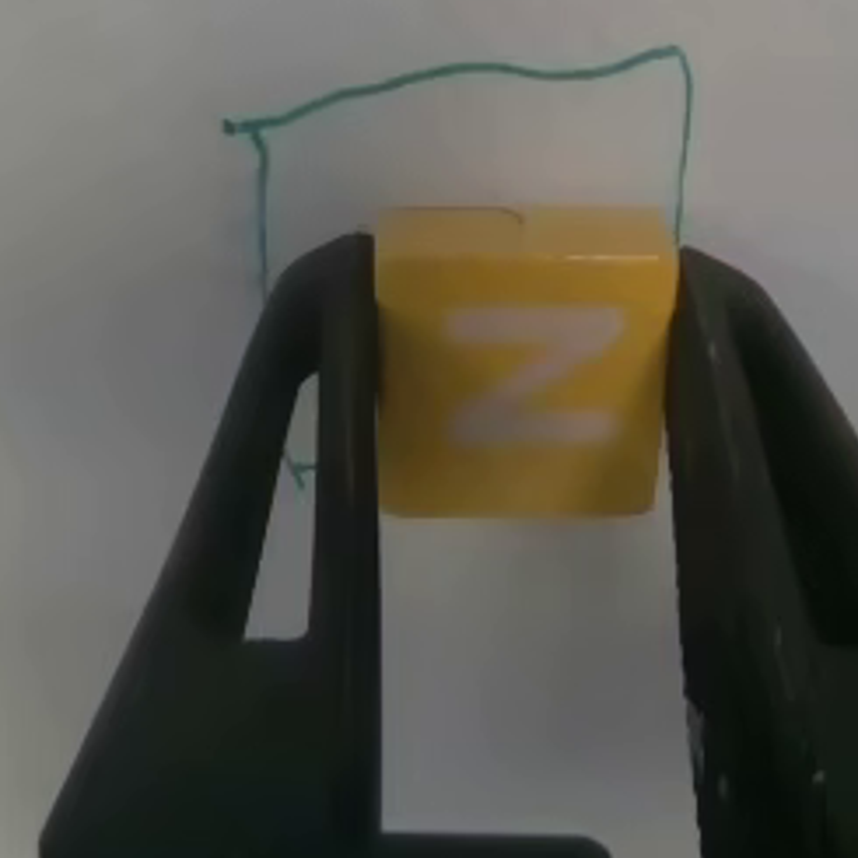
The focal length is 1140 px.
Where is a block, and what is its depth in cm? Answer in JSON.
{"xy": [523, 292], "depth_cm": 11.4}
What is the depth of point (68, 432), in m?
0.139
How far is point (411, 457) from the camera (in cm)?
12.3
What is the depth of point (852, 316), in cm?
13.8
